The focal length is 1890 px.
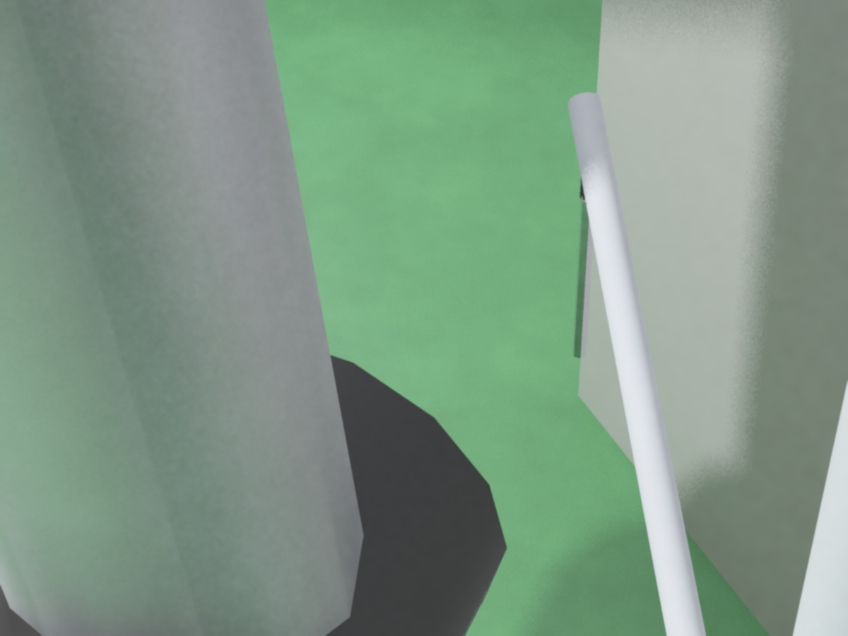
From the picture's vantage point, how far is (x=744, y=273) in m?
0.595

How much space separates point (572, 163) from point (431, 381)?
14.5 centimetres

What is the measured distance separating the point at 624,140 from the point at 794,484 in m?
0.128

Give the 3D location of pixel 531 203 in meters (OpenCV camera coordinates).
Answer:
(0.048, -0.051, 0.834)

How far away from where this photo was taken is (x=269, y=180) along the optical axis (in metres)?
0.349

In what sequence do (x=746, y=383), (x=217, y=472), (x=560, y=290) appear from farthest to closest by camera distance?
1. (x=560, y=290)
2. (x=746, y=383)
3. (x=217, y=472)

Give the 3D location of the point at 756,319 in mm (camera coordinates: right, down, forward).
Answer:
(105, 0, 598)

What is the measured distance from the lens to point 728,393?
63.5cm

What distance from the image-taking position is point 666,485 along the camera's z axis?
33.7 centimetres

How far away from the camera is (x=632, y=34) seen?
605 mm

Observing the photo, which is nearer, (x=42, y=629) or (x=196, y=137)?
(x=196, y=137)

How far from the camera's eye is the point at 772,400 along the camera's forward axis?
0.608 metres

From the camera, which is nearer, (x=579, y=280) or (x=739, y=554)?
(x=579, y=280)

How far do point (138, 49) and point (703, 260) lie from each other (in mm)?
342

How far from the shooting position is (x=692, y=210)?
24.05 inches

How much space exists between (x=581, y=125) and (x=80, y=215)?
107 mm

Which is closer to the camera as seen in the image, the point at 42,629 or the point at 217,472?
the point at 217,472

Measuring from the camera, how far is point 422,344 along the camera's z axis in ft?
2.545

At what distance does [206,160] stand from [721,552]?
0.402 m

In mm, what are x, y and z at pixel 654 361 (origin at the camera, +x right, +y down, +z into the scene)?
(83, 16, 679)

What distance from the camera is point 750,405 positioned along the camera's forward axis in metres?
0.623

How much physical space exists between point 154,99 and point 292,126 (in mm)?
564

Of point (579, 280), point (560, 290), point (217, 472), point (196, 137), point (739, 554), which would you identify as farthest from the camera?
point (560, 290)
